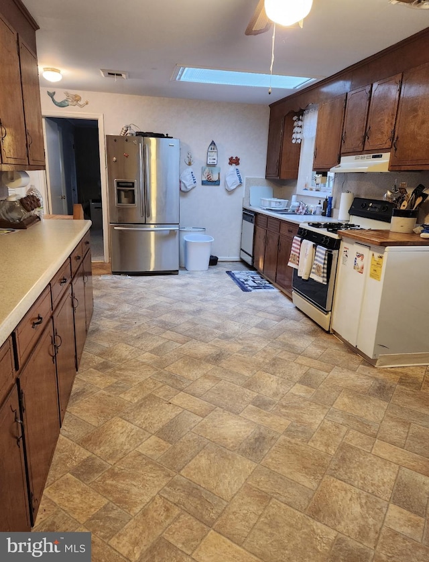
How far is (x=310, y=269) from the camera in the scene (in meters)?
3.61

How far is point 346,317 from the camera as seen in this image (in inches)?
124

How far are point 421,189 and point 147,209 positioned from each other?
3.21m

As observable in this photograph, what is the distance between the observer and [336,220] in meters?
4.26

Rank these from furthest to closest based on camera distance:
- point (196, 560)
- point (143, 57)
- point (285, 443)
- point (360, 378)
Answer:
1. point (143, 57)
2. point (360, 378)
3. point (285, 443)
4. point (196, 560)

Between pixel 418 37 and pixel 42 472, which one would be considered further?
pixel 418 37

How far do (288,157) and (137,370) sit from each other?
154 inches

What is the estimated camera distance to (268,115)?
5.72 m

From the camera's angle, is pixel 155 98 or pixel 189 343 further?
pixel 155 98

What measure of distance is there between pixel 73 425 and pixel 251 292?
2.89 meters

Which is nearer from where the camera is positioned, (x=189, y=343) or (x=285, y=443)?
(x=285, y=443)

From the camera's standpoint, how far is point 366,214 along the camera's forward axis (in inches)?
146

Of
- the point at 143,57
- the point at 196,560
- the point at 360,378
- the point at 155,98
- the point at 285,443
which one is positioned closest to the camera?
the point at 196,560

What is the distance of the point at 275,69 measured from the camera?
12.1ft

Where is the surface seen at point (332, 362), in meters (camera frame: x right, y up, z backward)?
(0.92, -0.63, -2.92)

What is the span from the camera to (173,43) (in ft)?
10.2

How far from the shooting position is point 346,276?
3.11m

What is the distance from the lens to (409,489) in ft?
5.67

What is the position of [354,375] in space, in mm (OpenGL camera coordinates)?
(1016, -687, -2734)

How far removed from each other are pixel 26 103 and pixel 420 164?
2.96 metres

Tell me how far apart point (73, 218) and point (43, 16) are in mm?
1565

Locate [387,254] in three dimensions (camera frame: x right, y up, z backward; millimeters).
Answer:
(1208, 188, -2633)

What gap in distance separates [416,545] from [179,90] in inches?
197
